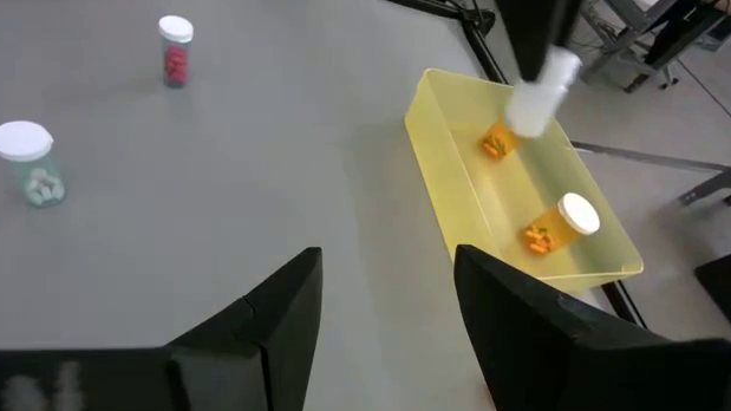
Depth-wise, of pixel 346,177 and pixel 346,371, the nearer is pixel 346,371.
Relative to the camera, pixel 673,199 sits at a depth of 243.9 centimetres.
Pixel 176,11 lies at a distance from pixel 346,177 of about 26.2 centimetres.
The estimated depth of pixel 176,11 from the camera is 40.5 centimetres.
